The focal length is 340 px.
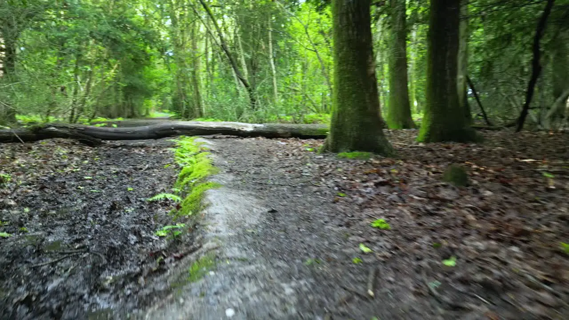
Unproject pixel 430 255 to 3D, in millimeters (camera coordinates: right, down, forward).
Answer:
(1272, 837, 2959)

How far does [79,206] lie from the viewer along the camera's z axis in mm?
5289

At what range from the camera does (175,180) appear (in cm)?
678

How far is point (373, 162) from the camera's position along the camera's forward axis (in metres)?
6.57

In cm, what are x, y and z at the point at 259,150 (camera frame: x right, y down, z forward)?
(-69, -26, 937)

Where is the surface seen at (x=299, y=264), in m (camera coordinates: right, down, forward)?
(0.13, 0.90, 2.92)

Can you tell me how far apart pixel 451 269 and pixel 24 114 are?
11044 mm

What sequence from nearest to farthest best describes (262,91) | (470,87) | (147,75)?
(470,87) → (262,91) → (147,75)

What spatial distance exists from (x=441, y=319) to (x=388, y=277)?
0.61 meters

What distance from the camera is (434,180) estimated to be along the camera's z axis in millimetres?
5199

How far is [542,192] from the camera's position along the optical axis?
14.2ft

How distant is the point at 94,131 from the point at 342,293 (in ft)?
34.2

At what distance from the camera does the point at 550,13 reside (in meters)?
9.12

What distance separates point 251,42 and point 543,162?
581 inches

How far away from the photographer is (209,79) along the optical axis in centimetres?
1967

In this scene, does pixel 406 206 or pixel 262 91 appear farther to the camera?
pixel 262 91

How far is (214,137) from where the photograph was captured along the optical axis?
1175cm

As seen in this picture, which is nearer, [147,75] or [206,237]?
[206,237]

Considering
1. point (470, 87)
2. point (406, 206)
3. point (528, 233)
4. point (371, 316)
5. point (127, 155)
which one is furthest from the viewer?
point (470, 87)

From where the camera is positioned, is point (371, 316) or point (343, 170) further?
point (343, 170)

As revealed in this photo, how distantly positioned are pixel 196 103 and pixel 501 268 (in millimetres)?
19323

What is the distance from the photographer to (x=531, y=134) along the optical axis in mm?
10852

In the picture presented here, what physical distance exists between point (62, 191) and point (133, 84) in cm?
1836
